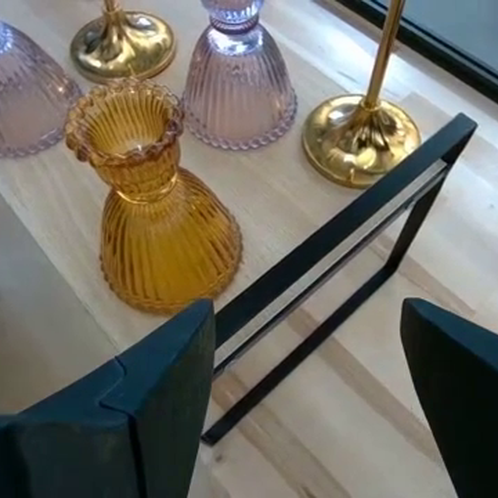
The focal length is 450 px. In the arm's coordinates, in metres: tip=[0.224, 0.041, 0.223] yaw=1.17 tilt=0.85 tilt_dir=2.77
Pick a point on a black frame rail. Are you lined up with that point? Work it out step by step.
Black frame rail: pixel (433, 158)
Going straight down, the gripper lands at: (303, 433)
Gap right in the picture ≈ 0.062 m
Gap up in the picture ≈ 0.105 m
Picture right, in the arm's axes = (cos(yaw), sin(yaw)) = (cos(1.17), sin(1.17)) = (0.390, 0.921)
Picture up, in the arm's axes = (-sin(yaw), cos(yaw)) = (-0.921, 0.390)
Move = gap right · picture right + gap up · picture up = 0.062 · (0.390, 0.921) + 0.105 · (-0.921, 0.390) = (-0.073, 0.098) m
Target = tip + move = (0.224, 0.041) + (-0.073, 0.098) = (0.151, 0.139) m
Length of the move = √((-0.073)² + 0.098²) = 0.122 m
Lined up (within 0.02 m)? 0.122 ≥ 0.02, so no
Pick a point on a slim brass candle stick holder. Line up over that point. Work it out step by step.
Slim brass candle stick holder: pixel (122, 47)
Going straight down, the gripper lands at: (303, 433)
Gap right in the picture ≈ -0.109 m
Gap up in the picture ≈ 0.203 m
Picture right, in the arm's axes = (cos(yaw), sin(yaw)) = (cos(1.17), sin(1.17)) = (0.390, 0.921)
Picture up, in the arm's axes = (-sin(yaw), cos(yaw)) = (-0.921, 0.390)
Move = gap right · picture right + gap up · picture up = -0.109 · (0.390, 0.921) + 0.203 · (-0.921, 0.390) = (-0.229, -0.021) m
Target = tip + move = (0.224, 0.041) + (-0.229, -0.021) = (-0.005, 0.020) m
Length of the move = √((-0.229)² + (-0.021)²) = 0.230 m
Lined up before the move (within 0.02 m)? 0.230 ≥ 0.02, so no
